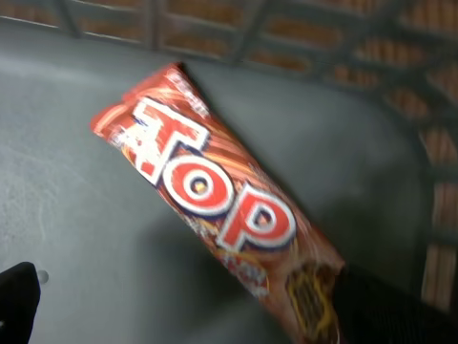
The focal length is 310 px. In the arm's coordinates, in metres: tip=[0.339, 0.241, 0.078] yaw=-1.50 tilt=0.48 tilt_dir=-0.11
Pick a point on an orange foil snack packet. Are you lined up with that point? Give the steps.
Orange foil snack packet: pixel (170, 137)
Going straight down, the gripper lands at: (171, 243)
Offset right in the picture ≈ -0.002 m
Offset up in the picture ≈ 0.050 m
Picture right, in the arm's axes = (cos(yaw), sin(yaw)) = (cos(-1.50), sin(-1.50)) = (0.071, -0.997)
Picture up, in the arm's axes = (-sin(yaw), cos(yaw)) = (0.997, 0.071)
Move = offset right × picture right + offset up × picture up = -0.002 × (0.071, -0.997) + 0.050 × (0.997, 0.071) = (0.050, 0.006) m
Goal = tip + move = (0.339, 0.241) + (0.050, 0.006) = (0.389, 0.247) m
Length of the move = √(0.050² + 0.006²) = 0.050 m
Lined up (within 0.02 m)? 0.050 ≥ 0.02, so no
